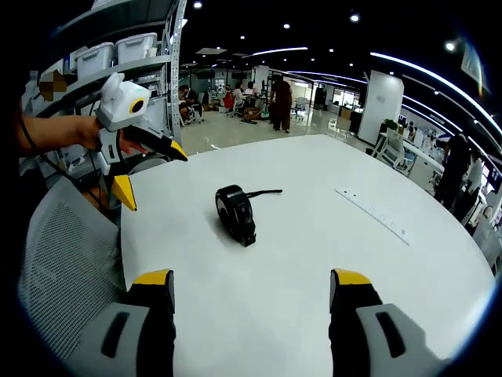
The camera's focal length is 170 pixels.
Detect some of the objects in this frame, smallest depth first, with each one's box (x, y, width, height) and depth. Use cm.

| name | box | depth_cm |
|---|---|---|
| black tape measure | [215, 185, 67, 62] | 27.2 |
| white ruler | [336, 188, 73, 57] | 35.7 |
| white office chair | [187, 93, 18, 30] | 392.5 |
| cardboard box | [243, 108, 17, 12] | 456.6 |
| white office chair | [226, 99, 19, 18] | 486.5 |
| white office chair | [294, 97, 13, 23] | 504.9 |

